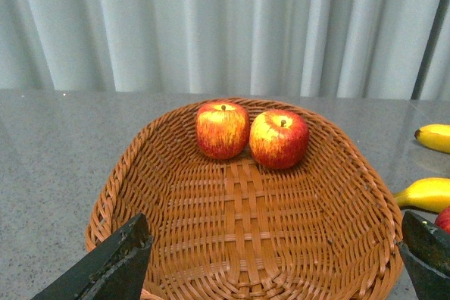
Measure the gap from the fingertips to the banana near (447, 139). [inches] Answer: roughly 17.4 inches
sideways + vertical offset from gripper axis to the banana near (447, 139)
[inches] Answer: right 11.4 inches and down 5.1 inches
